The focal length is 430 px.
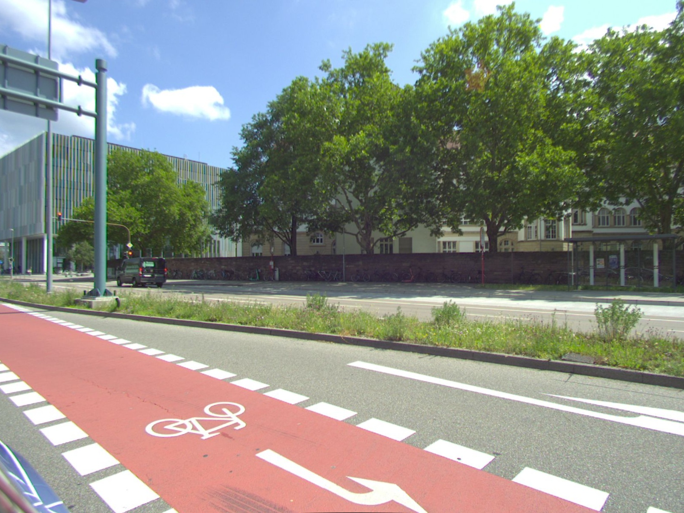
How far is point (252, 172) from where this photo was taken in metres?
40.5

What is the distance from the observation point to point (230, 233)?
38.1m

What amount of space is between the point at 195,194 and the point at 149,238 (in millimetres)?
8203

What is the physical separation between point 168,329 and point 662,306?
16433 mm

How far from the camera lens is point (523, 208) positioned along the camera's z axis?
2417 cm

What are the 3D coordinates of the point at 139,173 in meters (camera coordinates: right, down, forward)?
(-25.04, -9.92, 53.64)

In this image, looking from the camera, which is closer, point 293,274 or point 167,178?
point 293,274

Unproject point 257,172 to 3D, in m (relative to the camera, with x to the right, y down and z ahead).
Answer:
(-7.06, -6.80, 35.95)

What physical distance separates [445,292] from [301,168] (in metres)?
15.3

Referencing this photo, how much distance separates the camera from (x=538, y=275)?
28328 millimetres

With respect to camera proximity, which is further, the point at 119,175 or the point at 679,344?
the point at 119,175

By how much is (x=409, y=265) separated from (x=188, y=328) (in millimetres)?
24789

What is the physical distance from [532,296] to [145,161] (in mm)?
50060

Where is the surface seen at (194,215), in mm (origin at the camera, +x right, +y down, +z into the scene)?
(-18368, -4942, 54030)

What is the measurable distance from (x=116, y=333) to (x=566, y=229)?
189 ft

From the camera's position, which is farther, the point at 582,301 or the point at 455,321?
the point at 582,301

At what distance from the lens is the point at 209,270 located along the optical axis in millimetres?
44467

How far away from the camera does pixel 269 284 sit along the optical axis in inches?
1455

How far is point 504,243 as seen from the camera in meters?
58.4

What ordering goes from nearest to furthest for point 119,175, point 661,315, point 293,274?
point 661,315
point 293,274
point 119,175

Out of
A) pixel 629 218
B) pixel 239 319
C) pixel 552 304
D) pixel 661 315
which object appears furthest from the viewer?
pixel 629 218

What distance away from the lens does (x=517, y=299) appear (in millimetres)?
19115

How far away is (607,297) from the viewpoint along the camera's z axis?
17.0m
